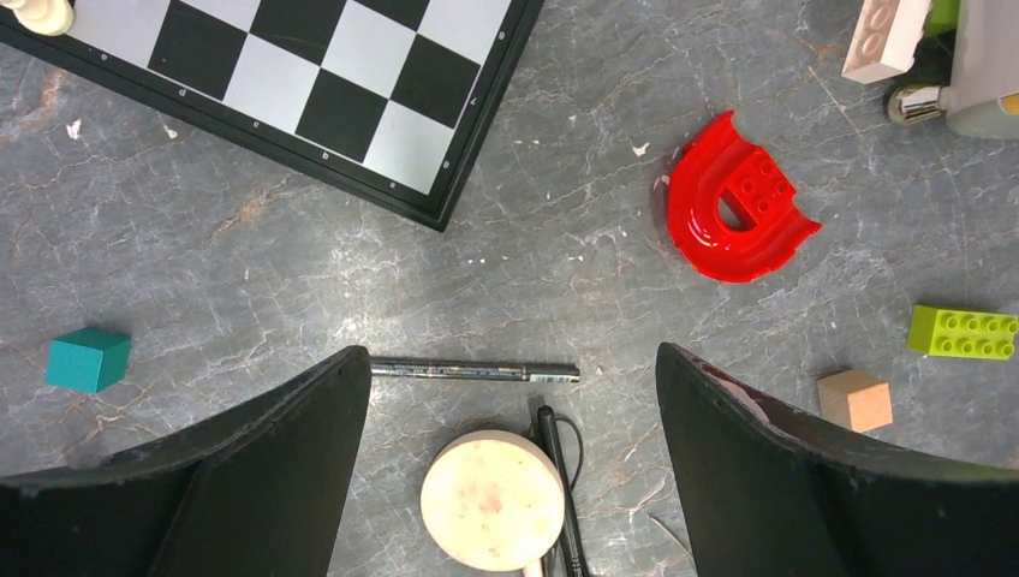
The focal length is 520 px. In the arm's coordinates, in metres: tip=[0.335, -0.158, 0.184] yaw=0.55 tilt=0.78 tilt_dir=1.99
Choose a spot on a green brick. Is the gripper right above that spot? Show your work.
Green brick: at (949, 333)
Where the gripper would land: (477, 290)
Error right in the picture ≈ 0.317 m
Error up in the picture ≈ -0.034 m
Picture right, in the arm's axes = (cos(yaw), sin(yaw)) = (cos(0.55), sin(0.55)) = (0.853, 0.523)
Picture up, in the arm's axes = (-sin(yaw), cos(yaw)) = (-0.523, 0.853)
Move = error right × picture right + error up × picture up = 0.317 × (0.853, 0.523) + (-0.034) × (-0.523, 0.853) = (0.288, 0.137) m
Target = tip + move = (0.335, -0.158) + (0.288, 0.137) = (0.623, -0.021) m
Distance to move = √(0.288² + 0.137²) = 0.319 m
Lined up (within 0.02 m)? 0.319 ≥ 0.02, so no
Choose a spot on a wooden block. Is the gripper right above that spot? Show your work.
Wooden block: at (854, 393)
Where the gripper would land: (477, 290)
Error right in the picture ≈ 0.240 m
Error up in the picture ≈ -0.069 m
Picture right, in the arm's axes = (cos(yaw), sin(yaw)) = (cos(0.55), sin(0.55)) = (0.853, 0.523)
Picture up, in the arm's axes = (-sin(yaw), cos(yaw)) = (-0.523, 0.853)
Move = error right × picture right + error up × picture up = 0.240 × (0.853, 0.523) + (-0.069) × (-0.523, 0.853) = (0.241, 0.067) m
Target = tip + move = (0.335, -0.158) + (0.241, 0.067) = (0.576, -0.091) m
Distance to move = √(0.241² + 0.067²) = 0.250 m
Lined up (within 0.02 m)? 0.250 ≥ 0.02, so no
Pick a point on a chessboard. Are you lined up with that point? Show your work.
Chessboard: at (351, 87)
Where the gripper would land: (477, 290)
Error right in the picture ≈ -0.063 m
Error up in the picture ≈ 0.108 m
Picture right, in the arm's axes = (cos(yaw), sin(yaw)) = (cos(0.55), sin(0.55)) = (0.853, 0.523)
Picture up, in the arm's axes = (-sin(yaw), cos(yaw)) = (-0.523, 0.853)
Move = error right × picture right + error up × picture up = -0.063 × (0.853, 0.523) + 0.108 × (-0.523, 0.853) = (-0.110, 0.059) m
Target = tip + move = (0.335, -0.158) + (-0.110, 0.059) = (0.225, -0.099) m
Distance to move = √((-0.110)² + 0.059²) = 0.125 m
Lined up (within 0.02 m)? 0.125 ≥ 0.02, so no
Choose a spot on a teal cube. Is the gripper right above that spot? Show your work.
Teal cube: at (87, 366)
Where the gripper would land: (477, 290)
Error right in the picture ≈ -0.207 m
Error up in the picture ≈ -0.032 m
Picture right, in the arm's axes = (cos(yaw), sin(yaw)) = (cos(0.55), sin(0.55)) = (0.853, 0.523)
Picture up, in the arm's axes = (-sin(yaw), cos(yaw)) = (-0.523, 0.853)
Move = error right × picture right + error up × picture up = -0.207 × (0.853, 0.523) + (-0.032) × (-0.523, 0.853) = (-0.160, -0.136) m
Target = tip + move = (0.335, -0.158) + (-0.160, -0.136) = (0.175, -0.294) m
Distance to move = √((-0.160)² + (-0.136)²) = 0.210 m
Lined up (within 0.02 m)? 0.210 ≥ 0.02, so no
